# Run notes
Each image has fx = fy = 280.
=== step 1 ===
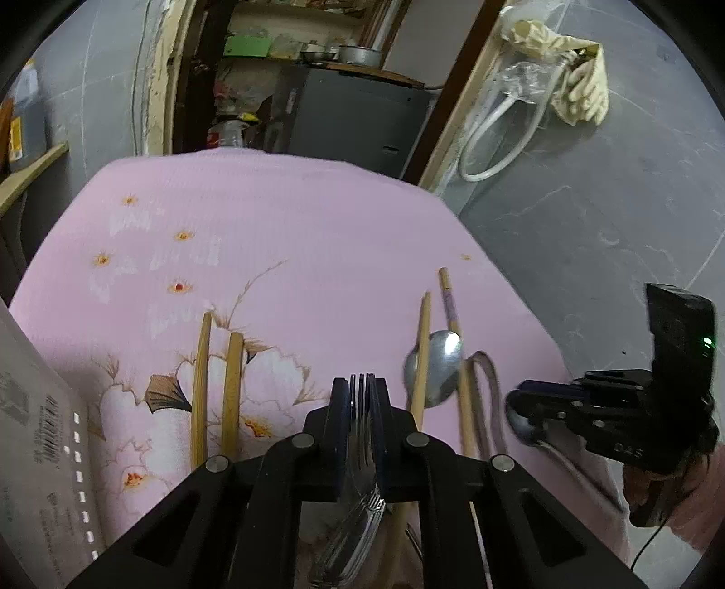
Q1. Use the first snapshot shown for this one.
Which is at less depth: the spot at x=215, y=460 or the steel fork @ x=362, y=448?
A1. spot at x=215, y=460

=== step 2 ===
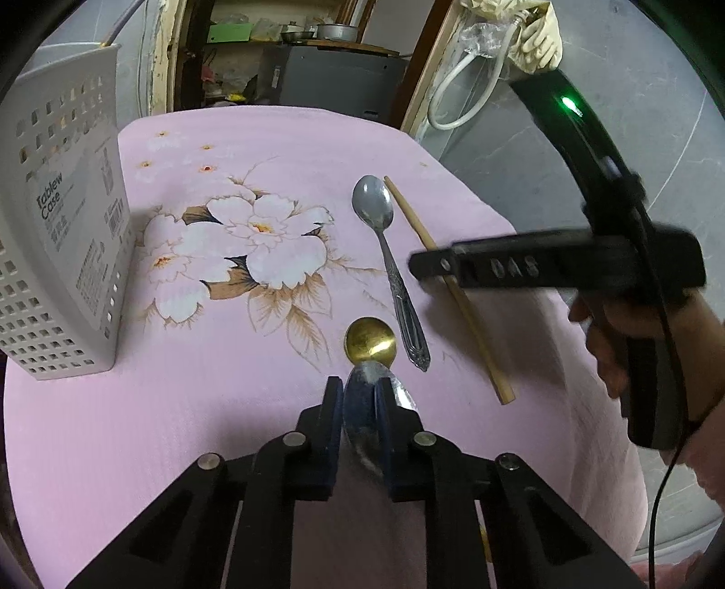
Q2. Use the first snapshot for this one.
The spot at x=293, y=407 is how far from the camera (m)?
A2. 0.13

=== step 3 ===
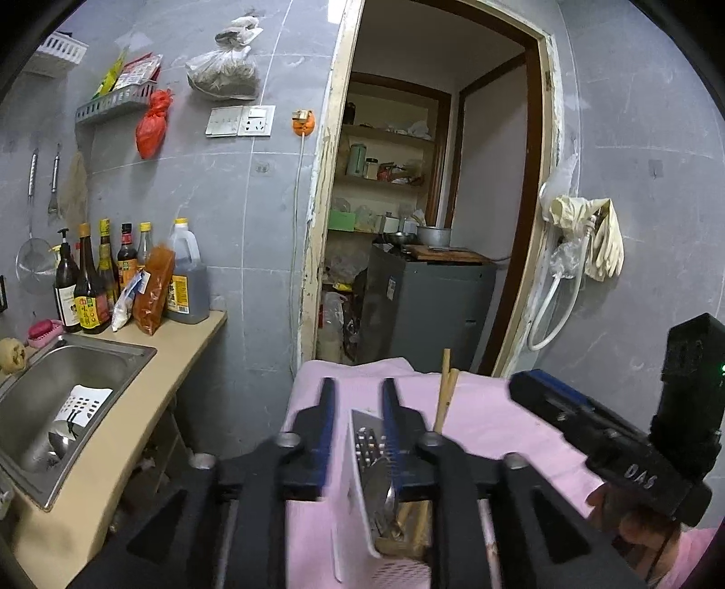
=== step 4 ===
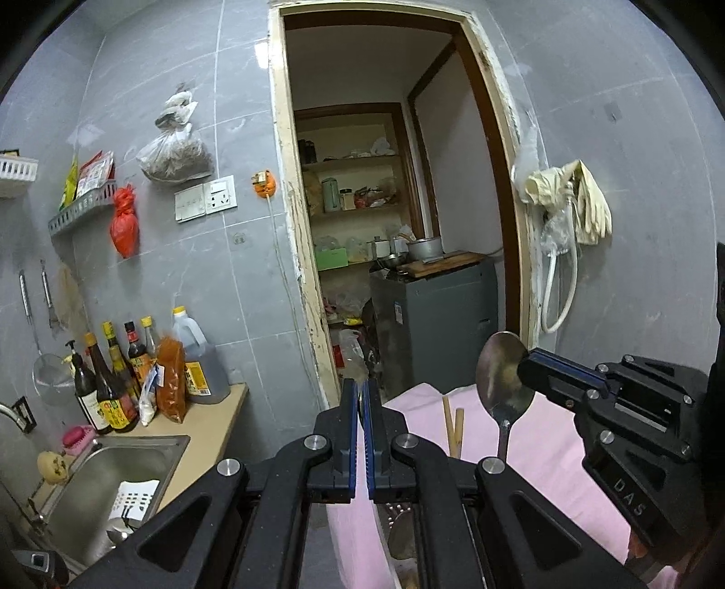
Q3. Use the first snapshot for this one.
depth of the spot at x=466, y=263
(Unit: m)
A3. 0.28

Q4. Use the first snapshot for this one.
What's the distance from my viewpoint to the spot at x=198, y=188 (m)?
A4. 0.20

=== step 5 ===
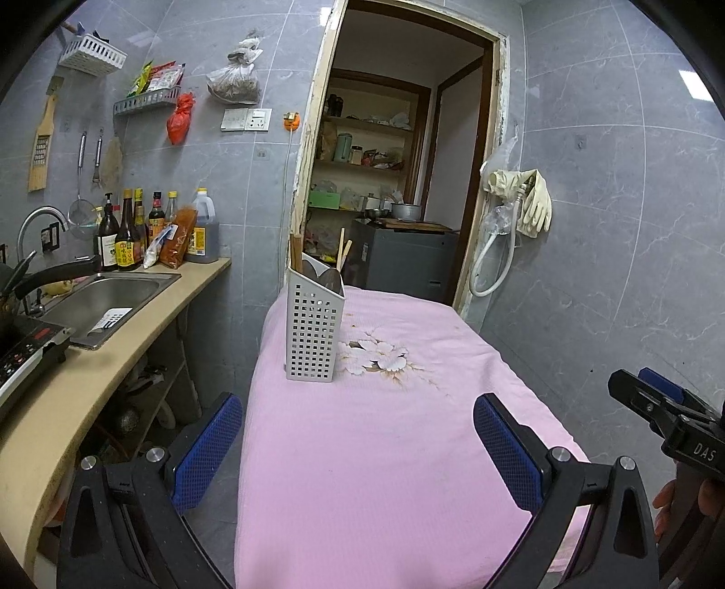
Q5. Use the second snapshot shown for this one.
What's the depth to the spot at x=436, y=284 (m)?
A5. 0.19

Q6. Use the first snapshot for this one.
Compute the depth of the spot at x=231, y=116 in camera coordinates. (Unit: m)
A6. 1.22

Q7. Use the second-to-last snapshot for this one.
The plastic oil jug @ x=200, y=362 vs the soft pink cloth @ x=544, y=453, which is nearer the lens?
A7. soft pink cloth

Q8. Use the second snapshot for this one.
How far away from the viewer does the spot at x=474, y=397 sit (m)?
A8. 0.14

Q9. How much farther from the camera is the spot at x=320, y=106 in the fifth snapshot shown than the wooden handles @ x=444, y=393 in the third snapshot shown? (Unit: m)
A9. 0.56

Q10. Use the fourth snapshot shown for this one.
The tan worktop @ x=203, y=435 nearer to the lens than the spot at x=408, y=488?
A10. No

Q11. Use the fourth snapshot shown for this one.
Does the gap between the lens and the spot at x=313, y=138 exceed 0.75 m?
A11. Yes

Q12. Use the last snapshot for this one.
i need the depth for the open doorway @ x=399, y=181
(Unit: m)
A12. 2.16

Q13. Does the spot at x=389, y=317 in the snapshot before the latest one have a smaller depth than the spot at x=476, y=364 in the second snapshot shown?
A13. No

